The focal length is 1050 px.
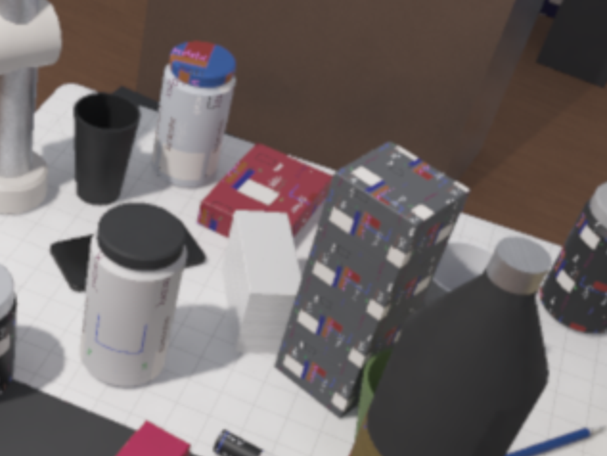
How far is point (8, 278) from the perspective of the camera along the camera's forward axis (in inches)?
31.12

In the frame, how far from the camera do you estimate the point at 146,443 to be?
757mm

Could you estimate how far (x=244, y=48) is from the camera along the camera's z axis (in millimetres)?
2647

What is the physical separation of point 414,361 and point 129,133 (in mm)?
460

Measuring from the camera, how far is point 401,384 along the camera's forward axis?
25.39 inches

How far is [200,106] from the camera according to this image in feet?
3.387

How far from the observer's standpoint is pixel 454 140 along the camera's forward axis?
253.5cm

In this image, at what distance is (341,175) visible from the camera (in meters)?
0.796

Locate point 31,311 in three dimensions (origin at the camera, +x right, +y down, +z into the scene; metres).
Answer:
(-0.241, 0.073, 0.913)

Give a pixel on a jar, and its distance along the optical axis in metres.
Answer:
(192, 114), 1.037 metres

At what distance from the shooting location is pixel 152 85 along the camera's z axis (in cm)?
282.5

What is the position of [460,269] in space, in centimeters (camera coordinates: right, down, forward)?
(13.7, 3.8, 98.9)
